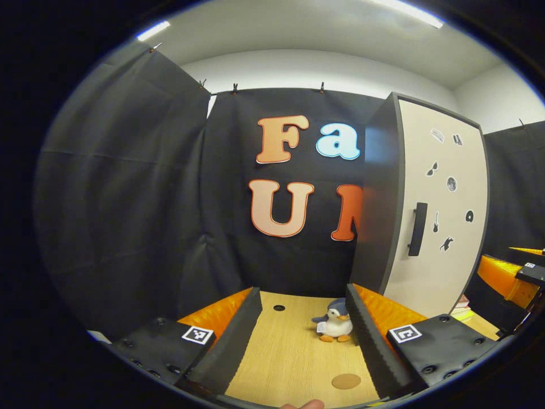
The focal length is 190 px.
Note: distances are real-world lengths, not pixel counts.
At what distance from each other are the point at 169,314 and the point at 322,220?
0.927m

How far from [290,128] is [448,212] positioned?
0.853m

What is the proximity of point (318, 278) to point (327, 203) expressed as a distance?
0.447 m

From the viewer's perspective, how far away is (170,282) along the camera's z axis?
2.196ft

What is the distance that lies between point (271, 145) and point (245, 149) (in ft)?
0.486

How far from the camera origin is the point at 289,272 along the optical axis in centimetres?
90.3

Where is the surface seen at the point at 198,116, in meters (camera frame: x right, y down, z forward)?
(-0.442, -0.560, 0.868)

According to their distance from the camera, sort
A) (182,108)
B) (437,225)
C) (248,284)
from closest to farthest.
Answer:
(437,225)
(182,108)
(248,284)

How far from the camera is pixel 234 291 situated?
96.8 cm

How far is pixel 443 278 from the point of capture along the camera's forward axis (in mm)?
328

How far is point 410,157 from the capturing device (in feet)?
1.148

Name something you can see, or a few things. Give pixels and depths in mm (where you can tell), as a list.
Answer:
- black cloth wall [126,199]
- round brown coaster [346,380]
- wooden table [291,363]
- toy penguin [330,329]: 486 mm

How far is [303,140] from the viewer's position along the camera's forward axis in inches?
35.31

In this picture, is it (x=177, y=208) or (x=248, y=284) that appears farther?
(x=248, y=284)

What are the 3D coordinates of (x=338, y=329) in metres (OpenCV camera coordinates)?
(0.214, 0.513, 0.474)

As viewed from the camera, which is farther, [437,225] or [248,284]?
[248,284]

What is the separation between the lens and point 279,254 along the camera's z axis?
914mm

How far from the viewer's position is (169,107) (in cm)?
65.0
